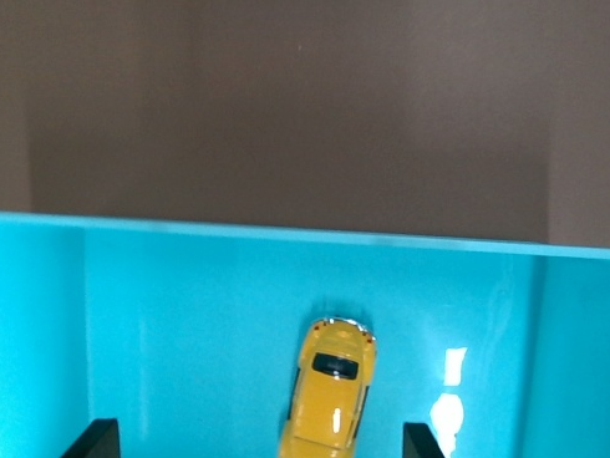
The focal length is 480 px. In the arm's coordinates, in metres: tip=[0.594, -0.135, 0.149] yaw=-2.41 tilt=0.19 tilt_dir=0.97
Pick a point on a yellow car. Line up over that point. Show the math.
Yellow car: pixel (339, 349)
Going straight down, the gripper lands at: (318, 318)
Offset right in the image ≈ 0.014 m
Offset up in the image ≈ -0.014 m
Image right, in the arm's axes = (cos(yaw), sin(yaw)) = (cos(-2.41), sin(-2.41)) = (-0.744, -0.668)
Image up, in the arm's axes = (-sin(yaw), cos(yaw)) = (0.668, -0.744)
Move = offset right * image right + offset up * image up = 0.014 * (-0.744, -0.668) + (-0.014) * (0.668, -0.744) = (-0.020, 0.001) m
Target = tip + move = (0.594, -0.135) + (-0.020, 0.001) = (0.574, -0.134) m
Length of the move = sqrt((-0.020)^2 + 0.001^2) = 0.02002 m
Lined up to begin with (within 0.02 m)? 0.02002 >= 0.02, so no
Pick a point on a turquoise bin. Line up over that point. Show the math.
Turquoise bin: pixel (159, 325)
Going straight down, the gripper lands at: (318, 318)
Offset right in the image ≈ -0.111 m
Offset up in the image ≈ -0.012 m
Image right, in the arm's axes = (cos(yaw), sin(yaw)) = (cos(-2.41), sin(-2.41)) = (-0.744, -0.668)
Image up, in the arm's axes = (-sin(yaw), cos(yaw)) = (0.668, -0.744)
Move = offset right * image right + offset up * image up = -0.111 * (-0.744, -0.668) + (-0.012) * (0.668, -0.744) = (0.075, 0.083) m
Target = tip + move = (0.594, -0.135) + (0.075, 0.083) = (0.669, -0.052) m
Length of the move = sqrt(0.075^2 + 0.083^2) = 0.112 m
Lined up to begin with (within 0.02 m)? 0.112 >= 0.02, so no
